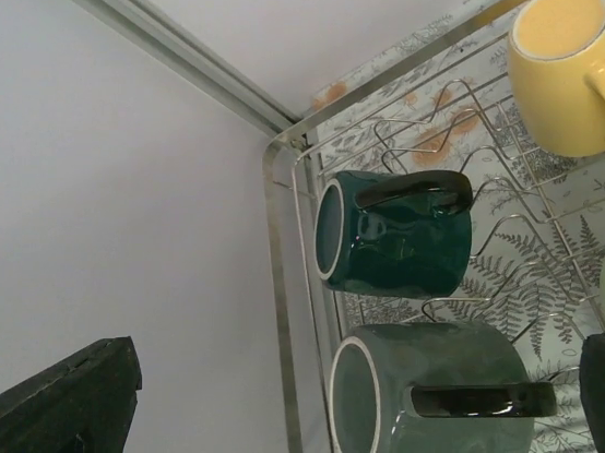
In a top-to-bottom list of what's in the photo, would the grey-green mug at (433, 392) be placed after the dark green mug at (391, 242)?
yes
Suppose the picture is shown in a mirror. Does the grey-green mug at (433, 392) then appear on the right?
no
